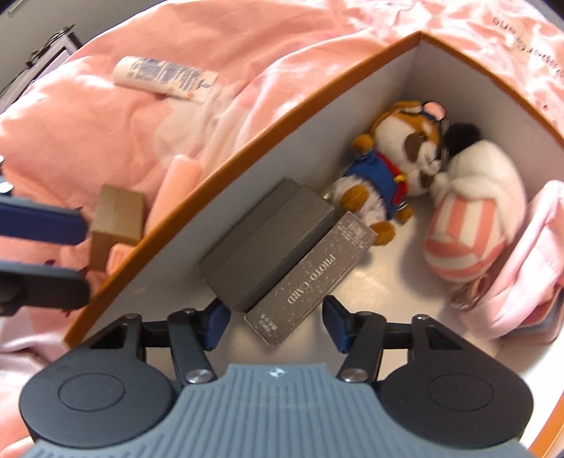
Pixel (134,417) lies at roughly 37 mm from the camera.
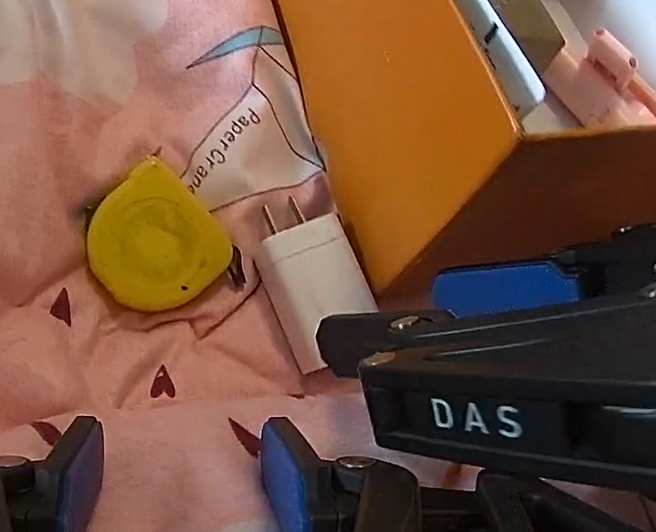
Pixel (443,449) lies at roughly 127 mm from the camera.
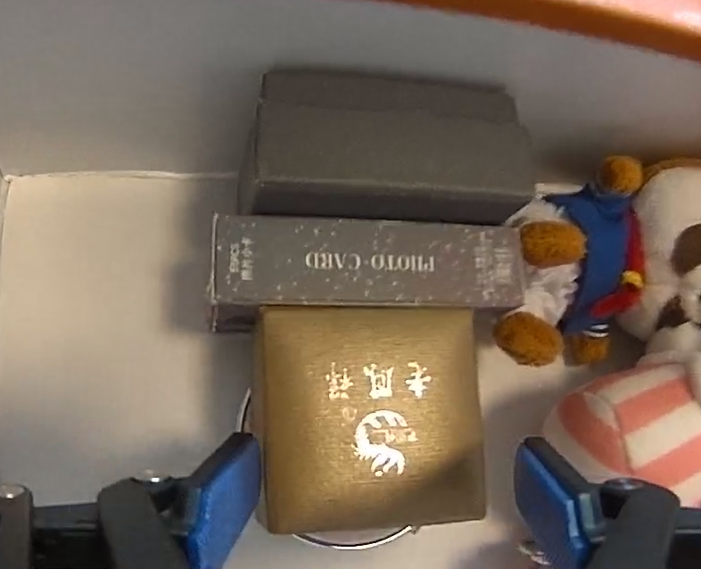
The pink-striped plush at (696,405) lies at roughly 178 mm from the camera.
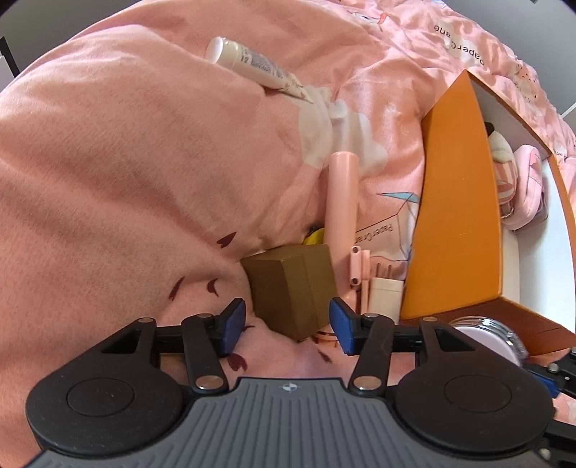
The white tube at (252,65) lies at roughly 195 mm from the camera.
